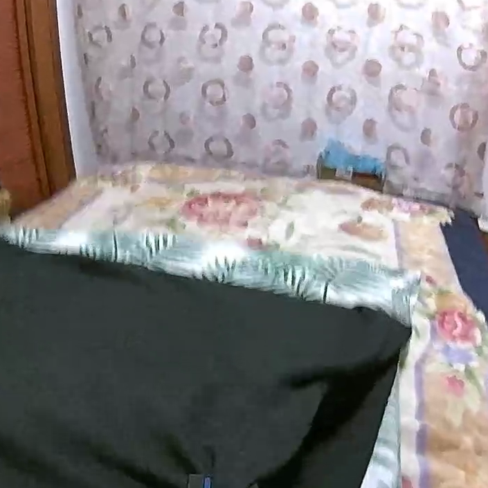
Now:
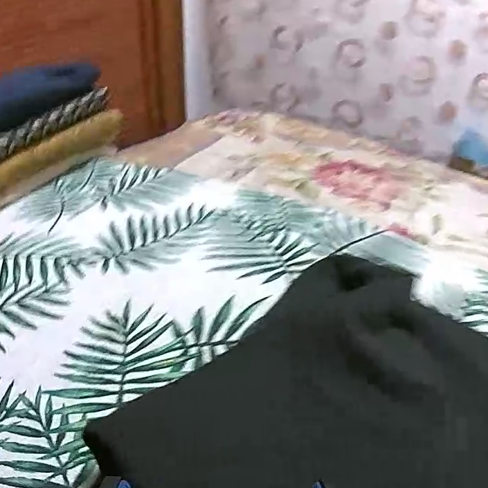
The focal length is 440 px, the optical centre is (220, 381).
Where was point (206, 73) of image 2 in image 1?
[89, 132]
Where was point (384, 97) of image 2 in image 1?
[249, 127]
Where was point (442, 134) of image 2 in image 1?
[307, 149]
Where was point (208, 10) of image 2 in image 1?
[85, 73]
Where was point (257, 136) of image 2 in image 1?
[132, 186]
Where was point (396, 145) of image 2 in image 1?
[265, 168]
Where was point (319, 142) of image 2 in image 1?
[188, 181]
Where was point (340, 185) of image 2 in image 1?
[204, 215]
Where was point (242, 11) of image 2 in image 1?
[115, 69]
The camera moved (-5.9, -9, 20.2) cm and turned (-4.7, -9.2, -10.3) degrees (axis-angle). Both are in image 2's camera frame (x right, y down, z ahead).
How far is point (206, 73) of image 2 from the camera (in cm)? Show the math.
Match in image 1: (89, 132)
Lens distortion: too large to triangulate
Depth ≈ 191.0 cm
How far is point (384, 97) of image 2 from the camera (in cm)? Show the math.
Match in image 1: (249, 127)
Lens distortion: too large to triangulate
Depth ≈ 162.3 cm
